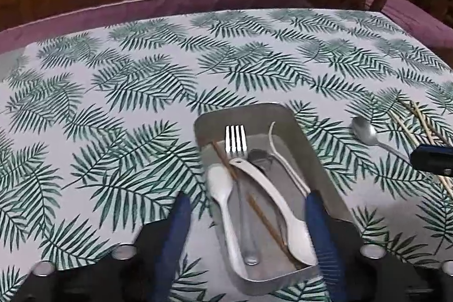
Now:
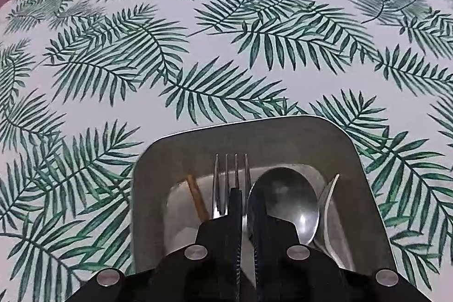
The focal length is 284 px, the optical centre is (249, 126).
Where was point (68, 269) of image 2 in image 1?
[142, 195]
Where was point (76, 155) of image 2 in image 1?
[138, 138]
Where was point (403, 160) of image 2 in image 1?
[327, 131]
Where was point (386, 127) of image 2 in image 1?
[316, 116]
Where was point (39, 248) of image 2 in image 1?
[118, 188]
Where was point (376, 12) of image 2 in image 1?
[313, 55]
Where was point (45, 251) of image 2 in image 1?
[123, 189]
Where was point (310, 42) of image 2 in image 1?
[270, 76]
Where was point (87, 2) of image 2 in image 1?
[114, 50]
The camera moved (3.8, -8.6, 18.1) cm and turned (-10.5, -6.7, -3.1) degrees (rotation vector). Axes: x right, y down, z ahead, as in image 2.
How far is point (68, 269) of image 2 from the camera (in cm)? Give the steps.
In image 1: (142, 195)
Lens distortion: too large to triangulate
Depth by eye ≈ 15.4 cm
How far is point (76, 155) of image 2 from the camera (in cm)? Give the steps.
In image 1: (138, 138)
Lens distortion: too large to triangulate
Depth by eye ≈ 20.9 cm
